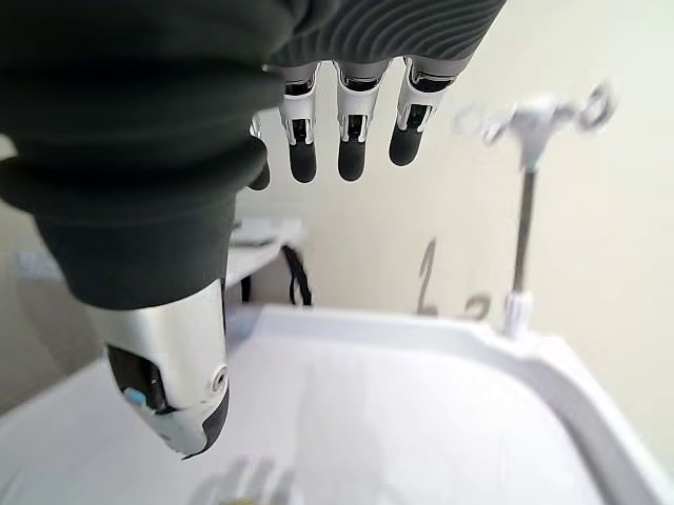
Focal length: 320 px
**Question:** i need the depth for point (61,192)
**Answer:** It's 4.2 cm away.

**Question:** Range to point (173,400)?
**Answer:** About 6.9 cm.

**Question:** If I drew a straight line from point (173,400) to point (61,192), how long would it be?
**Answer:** ~4.7 cm

